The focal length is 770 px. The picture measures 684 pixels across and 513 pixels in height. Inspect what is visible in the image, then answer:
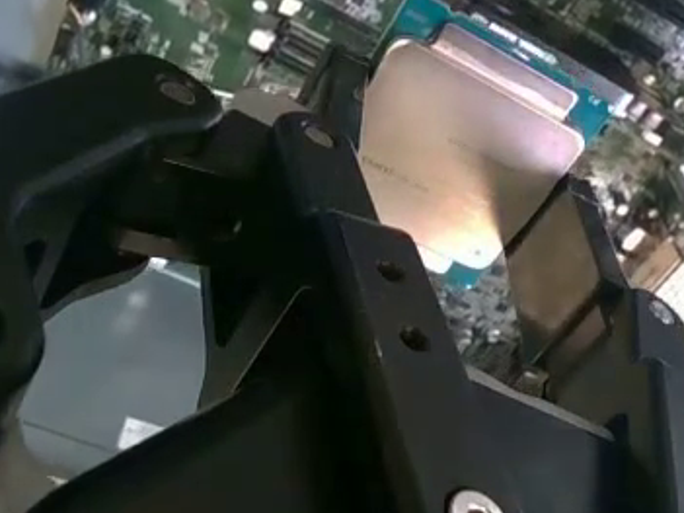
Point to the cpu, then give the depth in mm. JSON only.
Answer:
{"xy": [456, 151], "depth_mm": 138}

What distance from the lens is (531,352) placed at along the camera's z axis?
0.134 metres

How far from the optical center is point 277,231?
0.102 m

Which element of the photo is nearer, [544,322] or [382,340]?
[382,340]

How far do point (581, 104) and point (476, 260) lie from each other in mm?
38

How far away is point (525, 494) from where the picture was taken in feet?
0.253

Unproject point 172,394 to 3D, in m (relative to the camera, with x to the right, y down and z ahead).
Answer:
(-0.078, 0.064, 0.379)

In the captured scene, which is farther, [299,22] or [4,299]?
[299,22]

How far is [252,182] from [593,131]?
0.221 feet

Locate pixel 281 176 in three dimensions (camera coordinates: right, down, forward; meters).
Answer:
(-0.008, -0.011, 0.105)

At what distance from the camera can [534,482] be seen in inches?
3.11

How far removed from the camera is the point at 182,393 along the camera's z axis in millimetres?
383

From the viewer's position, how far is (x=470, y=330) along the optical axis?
0.448 meters

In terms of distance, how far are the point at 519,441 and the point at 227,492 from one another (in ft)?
0.107

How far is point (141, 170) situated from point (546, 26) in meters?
0.282

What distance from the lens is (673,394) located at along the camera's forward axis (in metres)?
0.092

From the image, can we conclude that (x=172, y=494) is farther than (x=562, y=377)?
No

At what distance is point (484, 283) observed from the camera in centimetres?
42.8
